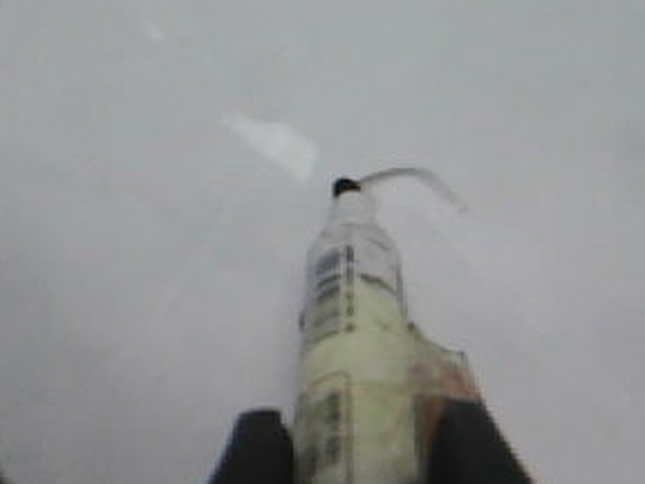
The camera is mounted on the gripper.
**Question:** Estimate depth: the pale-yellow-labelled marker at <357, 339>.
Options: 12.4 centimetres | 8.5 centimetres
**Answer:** 12.4 centimetres

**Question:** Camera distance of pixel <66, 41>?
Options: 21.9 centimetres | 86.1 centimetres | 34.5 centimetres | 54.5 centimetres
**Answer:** 21.9 centimetres

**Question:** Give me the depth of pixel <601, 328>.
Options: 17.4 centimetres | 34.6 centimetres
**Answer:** 17.4 centimetres

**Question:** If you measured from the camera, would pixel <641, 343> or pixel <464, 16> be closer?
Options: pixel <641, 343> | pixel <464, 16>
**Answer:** pixel <641, 343>

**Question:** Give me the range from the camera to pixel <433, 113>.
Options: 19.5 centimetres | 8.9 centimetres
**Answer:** 19.5 centimetres

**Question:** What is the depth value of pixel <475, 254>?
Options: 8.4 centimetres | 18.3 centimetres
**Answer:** 18.3 centimetres

